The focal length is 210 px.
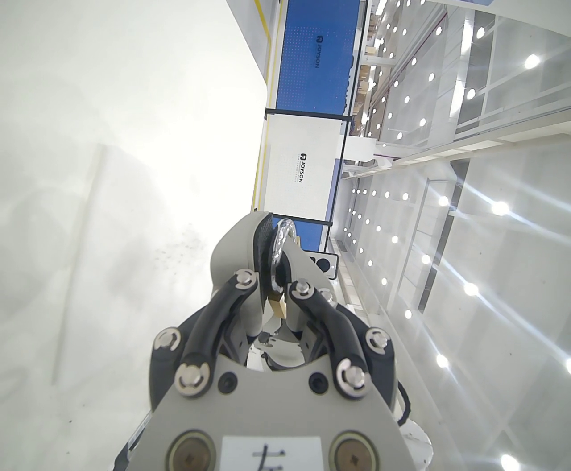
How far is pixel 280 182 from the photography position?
3078 millimetres

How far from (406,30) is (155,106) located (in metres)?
7.236

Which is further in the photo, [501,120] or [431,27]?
[431,27]

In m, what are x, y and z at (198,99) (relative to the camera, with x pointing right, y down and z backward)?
(-0.101, -0.176, -0.268)

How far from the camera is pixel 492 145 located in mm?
3301

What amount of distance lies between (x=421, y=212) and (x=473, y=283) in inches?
75.05

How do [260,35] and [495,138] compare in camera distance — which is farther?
[495,138]

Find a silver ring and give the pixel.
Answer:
[282,238]

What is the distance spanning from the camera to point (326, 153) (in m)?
2.859

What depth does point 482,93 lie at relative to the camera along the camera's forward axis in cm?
338.9

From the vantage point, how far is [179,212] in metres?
0.276

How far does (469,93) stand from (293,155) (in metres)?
3.756

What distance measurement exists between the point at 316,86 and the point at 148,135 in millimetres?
3096

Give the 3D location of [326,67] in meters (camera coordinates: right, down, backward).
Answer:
(0.611, -2.090, -2.552)

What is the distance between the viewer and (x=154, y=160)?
21.5 cm

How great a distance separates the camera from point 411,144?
5.092m

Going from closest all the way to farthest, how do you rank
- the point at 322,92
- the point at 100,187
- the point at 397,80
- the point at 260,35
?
the point at 100,187, the point at 260,35, the point at 322,92, the point at 397,80

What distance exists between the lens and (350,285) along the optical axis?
6.687 metres
